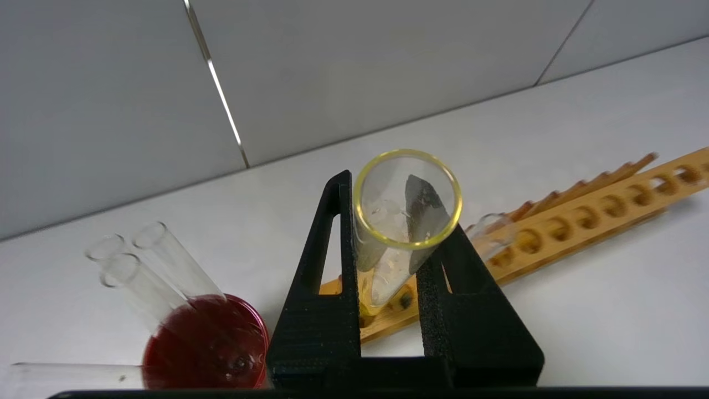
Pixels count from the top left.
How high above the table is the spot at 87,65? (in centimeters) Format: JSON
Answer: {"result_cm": 17.3}
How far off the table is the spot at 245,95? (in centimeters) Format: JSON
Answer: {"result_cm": 11.0}
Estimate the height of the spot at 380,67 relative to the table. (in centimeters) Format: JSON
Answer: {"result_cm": 10.4}
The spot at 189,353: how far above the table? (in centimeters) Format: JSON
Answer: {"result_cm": 6.4}
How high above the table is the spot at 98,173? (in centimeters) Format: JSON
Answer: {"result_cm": 5.9}
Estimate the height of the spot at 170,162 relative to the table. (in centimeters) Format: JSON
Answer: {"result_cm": 4.8}
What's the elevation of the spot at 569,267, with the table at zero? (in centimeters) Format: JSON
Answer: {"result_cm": 0.0}
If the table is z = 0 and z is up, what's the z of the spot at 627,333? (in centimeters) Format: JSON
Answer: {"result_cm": 0.0}
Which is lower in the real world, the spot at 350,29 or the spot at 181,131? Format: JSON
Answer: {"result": "spot at 181,131"}
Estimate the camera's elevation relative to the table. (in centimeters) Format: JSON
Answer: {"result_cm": 35.1}
